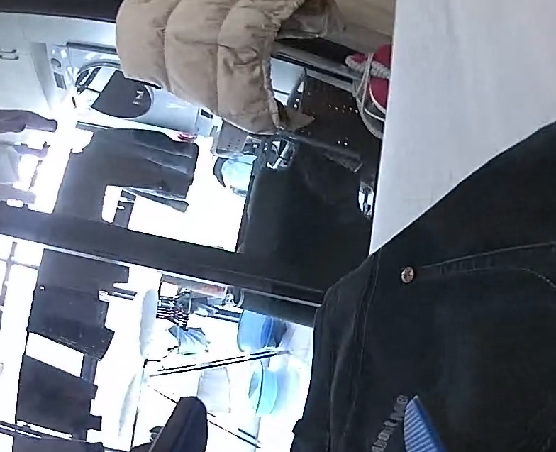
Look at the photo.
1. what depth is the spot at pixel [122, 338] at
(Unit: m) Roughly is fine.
2.29 meters
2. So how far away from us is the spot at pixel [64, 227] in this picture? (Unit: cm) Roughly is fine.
120 centimeters
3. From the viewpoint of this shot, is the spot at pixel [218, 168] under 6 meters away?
yes
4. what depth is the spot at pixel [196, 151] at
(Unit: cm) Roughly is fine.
245 centimeters
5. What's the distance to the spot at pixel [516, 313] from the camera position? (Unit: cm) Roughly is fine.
17 centimeters
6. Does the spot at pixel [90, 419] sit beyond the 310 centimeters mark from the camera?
no
